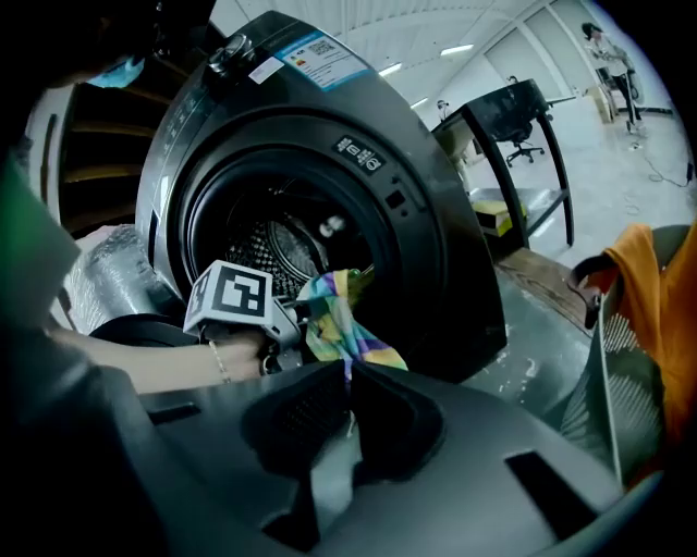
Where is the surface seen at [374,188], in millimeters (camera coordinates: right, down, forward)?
(25, -102, 170)

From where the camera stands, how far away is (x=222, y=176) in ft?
0.540

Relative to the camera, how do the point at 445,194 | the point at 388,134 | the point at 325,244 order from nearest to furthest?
the point at 388,134, the point at 445,194, the point at 325,244

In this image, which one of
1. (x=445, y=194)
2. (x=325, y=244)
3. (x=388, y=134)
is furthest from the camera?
(x=325, y=244)

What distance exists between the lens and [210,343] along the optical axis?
128 millimetres

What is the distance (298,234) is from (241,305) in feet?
1.799

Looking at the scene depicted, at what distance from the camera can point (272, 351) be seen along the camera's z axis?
0.165 m

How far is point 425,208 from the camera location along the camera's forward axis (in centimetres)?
17.3

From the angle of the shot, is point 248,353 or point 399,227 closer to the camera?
point 248,353

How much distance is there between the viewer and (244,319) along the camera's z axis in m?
0.139

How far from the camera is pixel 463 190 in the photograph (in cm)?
16.2

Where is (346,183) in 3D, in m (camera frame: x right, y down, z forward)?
(-0.006, -0.108, 0.170)

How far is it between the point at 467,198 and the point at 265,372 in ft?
1.021

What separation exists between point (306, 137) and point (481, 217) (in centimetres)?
73.6

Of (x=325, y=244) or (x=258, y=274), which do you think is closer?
(x=258, y=274)

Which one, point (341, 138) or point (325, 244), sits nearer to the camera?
point (341, 138)

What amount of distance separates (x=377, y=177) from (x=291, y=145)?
106mm

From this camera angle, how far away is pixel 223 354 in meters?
0.132

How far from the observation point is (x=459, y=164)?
71.8cm

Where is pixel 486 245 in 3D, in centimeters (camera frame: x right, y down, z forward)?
(19.3, -4.7, 19.3)

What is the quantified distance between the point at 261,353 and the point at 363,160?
0.243m

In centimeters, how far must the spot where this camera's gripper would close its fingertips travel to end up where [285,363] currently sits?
9.9

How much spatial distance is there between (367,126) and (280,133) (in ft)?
0.321

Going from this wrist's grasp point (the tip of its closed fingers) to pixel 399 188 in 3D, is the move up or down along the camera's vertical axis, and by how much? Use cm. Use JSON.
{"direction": "up", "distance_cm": 15.4}

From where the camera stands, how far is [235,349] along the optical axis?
141mm

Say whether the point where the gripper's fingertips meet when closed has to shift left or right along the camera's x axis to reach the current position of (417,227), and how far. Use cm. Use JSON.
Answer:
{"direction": "right", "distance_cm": 8.7}

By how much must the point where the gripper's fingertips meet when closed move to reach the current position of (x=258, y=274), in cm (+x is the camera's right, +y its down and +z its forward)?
(-10.0, -5.7, 6.5)
